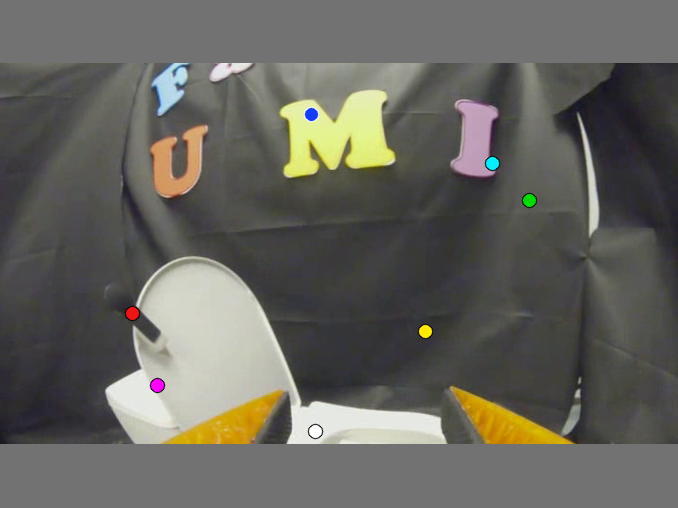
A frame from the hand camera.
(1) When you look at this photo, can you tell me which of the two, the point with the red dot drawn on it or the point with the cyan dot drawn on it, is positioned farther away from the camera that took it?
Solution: the point with the cyan dot drawn on it
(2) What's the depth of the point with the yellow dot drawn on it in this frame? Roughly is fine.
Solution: 108 centimetres
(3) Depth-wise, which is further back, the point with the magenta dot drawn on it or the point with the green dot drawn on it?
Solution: the point with the green dot drawn on it
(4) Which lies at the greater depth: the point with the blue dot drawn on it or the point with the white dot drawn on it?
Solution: the point with the blue dot drawn on it
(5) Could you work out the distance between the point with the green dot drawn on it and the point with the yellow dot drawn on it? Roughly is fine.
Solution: 65 centimetres
